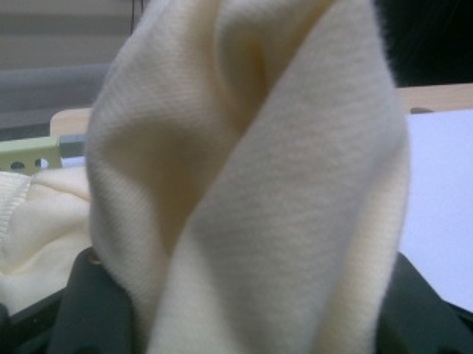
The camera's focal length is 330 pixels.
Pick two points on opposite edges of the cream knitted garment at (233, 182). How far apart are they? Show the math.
Real size ≈ 5.9 cm
Edge pixels: (90, 182), (406, 182)
Size in the image = 406 - 90 = 316 px
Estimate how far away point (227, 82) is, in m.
0.061
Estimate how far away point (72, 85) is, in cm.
141.8
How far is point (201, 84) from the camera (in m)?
0.062
